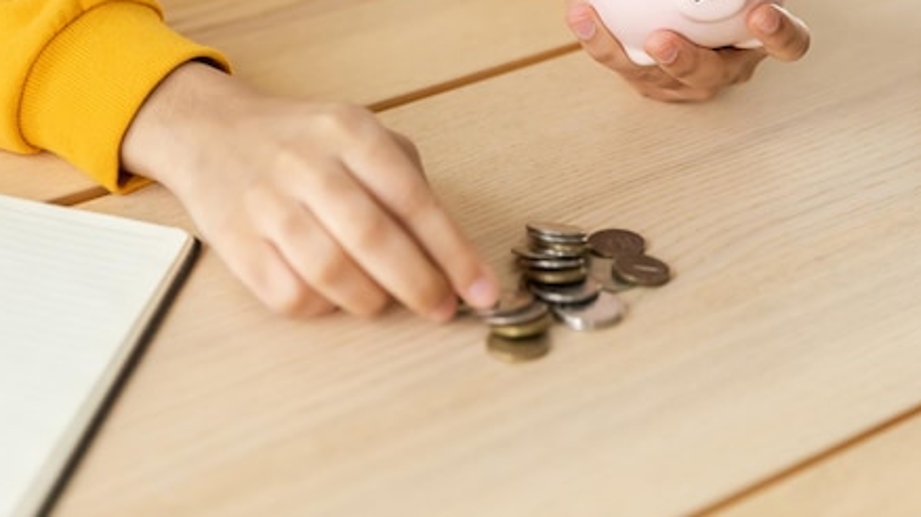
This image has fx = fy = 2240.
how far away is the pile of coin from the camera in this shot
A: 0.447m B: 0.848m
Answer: B
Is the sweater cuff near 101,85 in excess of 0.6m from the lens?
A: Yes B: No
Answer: A
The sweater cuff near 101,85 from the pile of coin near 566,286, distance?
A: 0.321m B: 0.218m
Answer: B
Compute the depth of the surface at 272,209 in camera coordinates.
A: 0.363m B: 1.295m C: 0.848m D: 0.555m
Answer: C
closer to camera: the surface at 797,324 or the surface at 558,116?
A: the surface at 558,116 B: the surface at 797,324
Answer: B
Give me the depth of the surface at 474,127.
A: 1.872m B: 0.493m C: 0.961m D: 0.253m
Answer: C
